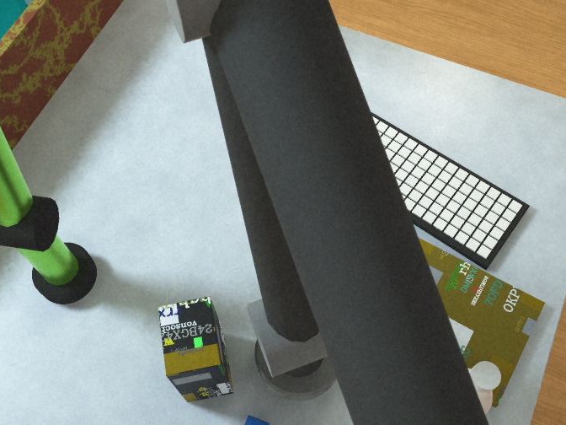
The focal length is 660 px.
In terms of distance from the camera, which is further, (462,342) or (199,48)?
(199,48)

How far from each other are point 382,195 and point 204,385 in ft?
1.867

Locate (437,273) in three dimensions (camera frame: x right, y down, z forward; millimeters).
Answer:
(229, 90, 978)

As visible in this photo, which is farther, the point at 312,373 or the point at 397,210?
the point at 312,373

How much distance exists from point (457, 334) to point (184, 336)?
15.50 inches

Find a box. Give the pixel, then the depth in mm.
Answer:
(194, 349), 785 mm

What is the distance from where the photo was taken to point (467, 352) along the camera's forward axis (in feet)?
3.031

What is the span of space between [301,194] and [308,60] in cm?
7.2

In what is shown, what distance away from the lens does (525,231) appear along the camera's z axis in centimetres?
102.0

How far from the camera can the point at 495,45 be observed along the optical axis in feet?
6.683

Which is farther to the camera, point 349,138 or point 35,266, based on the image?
point 35,266

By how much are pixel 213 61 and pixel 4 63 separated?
27.87 inches

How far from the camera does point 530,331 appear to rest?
0.935 meters

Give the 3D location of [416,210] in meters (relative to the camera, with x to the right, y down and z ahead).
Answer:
(0.207, -0.003, 1.022)

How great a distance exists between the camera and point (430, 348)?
34.6 cm

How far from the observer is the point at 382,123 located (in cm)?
109.6

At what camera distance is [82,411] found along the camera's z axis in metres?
0.915

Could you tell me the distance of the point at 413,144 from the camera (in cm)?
107.6
